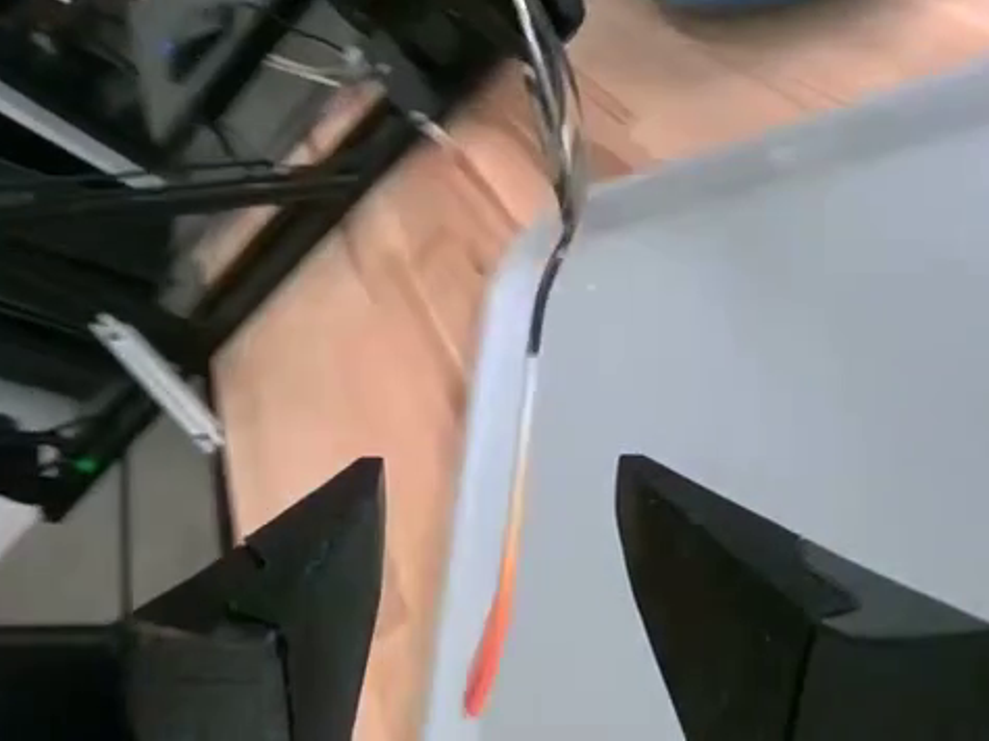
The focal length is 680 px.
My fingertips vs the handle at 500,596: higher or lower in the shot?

higher

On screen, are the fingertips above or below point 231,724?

above

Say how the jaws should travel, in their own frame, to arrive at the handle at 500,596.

right by 1.8 centimeters, down by 18.0 centimeters and forward by 19.2 centimeters

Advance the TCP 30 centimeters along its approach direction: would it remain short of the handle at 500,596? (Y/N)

N

